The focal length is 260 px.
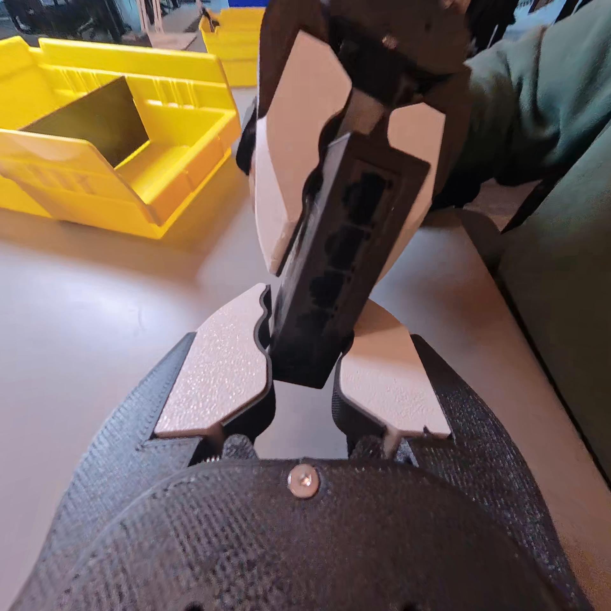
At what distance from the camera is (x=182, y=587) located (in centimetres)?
3.8

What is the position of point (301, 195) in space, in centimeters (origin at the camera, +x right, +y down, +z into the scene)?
(-0.1, -4.0, 9.3)

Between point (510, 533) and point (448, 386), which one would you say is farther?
point (448, 386)

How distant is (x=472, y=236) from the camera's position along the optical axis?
29.7 centimetres

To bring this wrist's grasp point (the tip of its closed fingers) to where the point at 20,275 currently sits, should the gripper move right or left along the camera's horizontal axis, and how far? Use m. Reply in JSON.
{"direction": "left", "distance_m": 0.272}

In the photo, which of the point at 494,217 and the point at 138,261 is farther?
the point at 494,217

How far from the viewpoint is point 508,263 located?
23.5cm

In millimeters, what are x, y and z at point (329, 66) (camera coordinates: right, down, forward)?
(9, -93, 100)

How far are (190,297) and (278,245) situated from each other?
0.17 metres

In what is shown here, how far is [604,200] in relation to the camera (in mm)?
176

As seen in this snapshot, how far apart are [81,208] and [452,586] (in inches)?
13.94

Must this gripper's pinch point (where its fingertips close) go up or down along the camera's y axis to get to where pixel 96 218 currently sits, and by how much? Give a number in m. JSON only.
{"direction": "up", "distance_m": 0.080}

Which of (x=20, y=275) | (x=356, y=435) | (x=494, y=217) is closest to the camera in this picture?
(x=356, y=435)

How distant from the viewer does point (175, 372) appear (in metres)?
0.08

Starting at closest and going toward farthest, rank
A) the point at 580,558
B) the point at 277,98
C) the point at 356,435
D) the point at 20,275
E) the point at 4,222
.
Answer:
the point at 356,435 → the point at 277,98 → the point at 580,558 → the point at 20,275 → the point at 4,222

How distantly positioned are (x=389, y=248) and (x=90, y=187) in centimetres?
26.9

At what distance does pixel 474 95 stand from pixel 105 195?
35.4 cm

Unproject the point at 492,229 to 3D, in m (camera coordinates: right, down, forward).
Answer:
(0.227, -0.092, 0.310)

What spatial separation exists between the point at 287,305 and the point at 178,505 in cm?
5.8

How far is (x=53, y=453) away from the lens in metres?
0.16

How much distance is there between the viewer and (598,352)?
16.6 centimetres

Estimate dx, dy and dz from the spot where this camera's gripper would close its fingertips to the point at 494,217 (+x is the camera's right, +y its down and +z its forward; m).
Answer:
(1.066, -0.485, 1.300)

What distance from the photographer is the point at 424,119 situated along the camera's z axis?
0.11 meters

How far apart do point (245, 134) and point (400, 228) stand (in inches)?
3.65

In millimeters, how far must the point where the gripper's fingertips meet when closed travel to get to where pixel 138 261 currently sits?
203

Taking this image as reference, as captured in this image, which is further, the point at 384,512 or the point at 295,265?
the point at 295,265

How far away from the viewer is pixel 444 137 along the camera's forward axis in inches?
4.52
